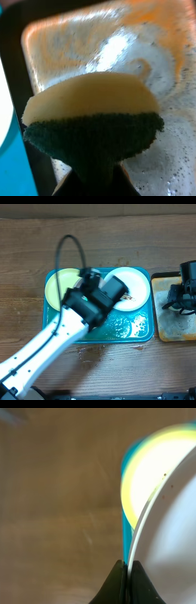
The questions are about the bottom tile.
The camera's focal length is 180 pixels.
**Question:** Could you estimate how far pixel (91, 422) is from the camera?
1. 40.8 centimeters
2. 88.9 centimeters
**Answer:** 1

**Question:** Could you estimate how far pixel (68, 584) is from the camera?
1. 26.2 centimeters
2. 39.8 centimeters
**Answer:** 2

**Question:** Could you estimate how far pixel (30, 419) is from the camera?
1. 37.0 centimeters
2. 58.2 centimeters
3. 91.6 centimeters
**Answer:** 2

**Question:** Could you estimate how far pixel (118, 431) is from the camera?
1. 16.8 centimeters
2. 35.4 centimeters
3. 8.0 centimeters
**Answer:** 2

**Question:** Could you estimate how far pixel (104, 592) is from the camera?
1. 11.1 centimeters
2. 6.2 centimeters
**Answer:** 2

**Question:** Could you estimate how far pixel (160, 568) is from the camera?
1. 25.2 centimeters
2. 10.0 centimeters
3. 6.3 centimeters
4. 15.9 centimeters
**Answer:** 2

